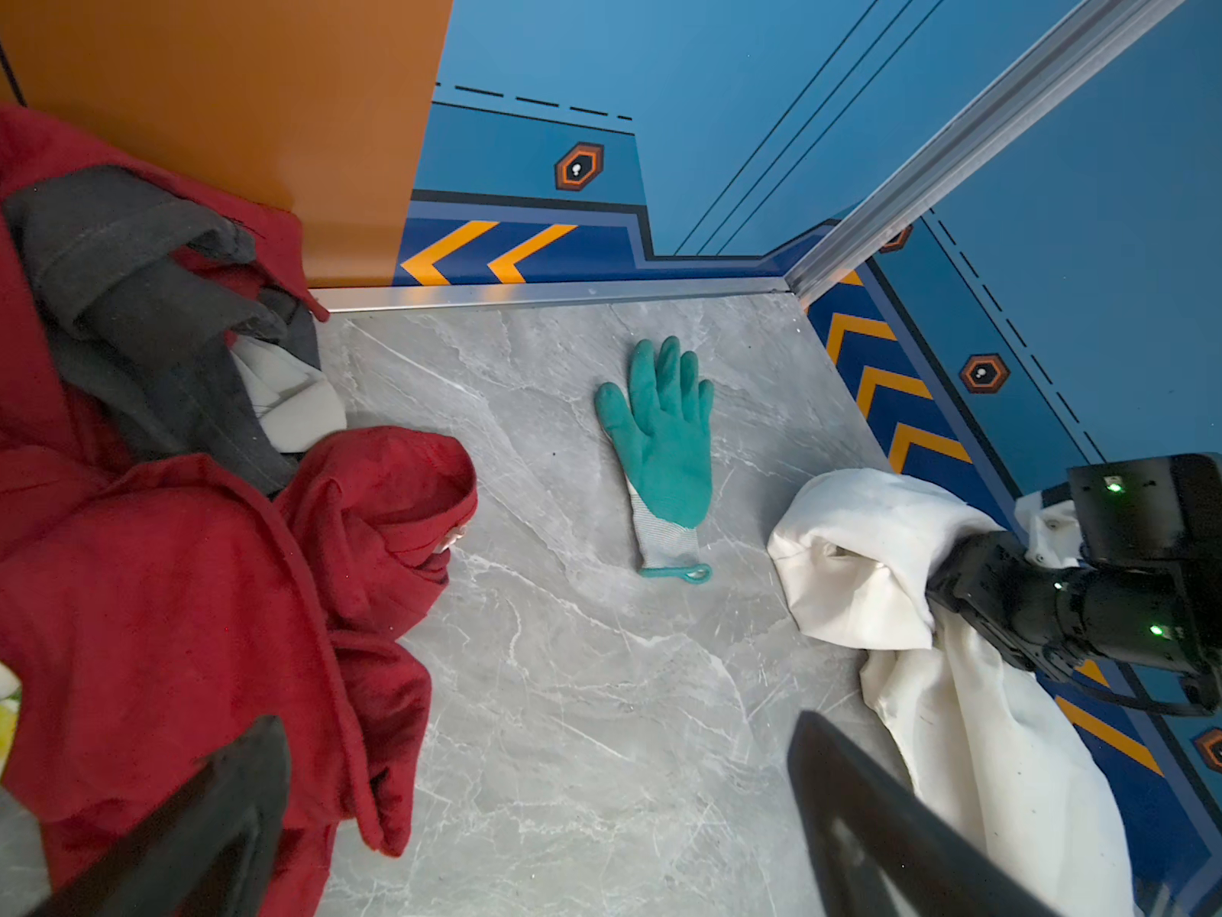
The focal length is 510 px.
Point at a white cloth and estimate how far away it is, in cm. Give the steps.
Pixel: (292, 393)
Opposite edges: (252, 404), (314, 368)
Apparent size = √((314 − 252)² + (404 − 368)²) = 72 px
Real size ≈ 4.3 cm
Depth = focal length × real size / apparent size = 510 × 4.3 / 72 = 30.5 cm
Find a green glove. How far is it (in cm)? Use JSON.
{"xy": [659, 431], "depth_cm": 46.7}
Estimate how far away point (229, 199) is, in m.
0.32
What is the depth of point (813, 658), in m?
0.46
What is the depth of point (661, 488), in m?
0.44
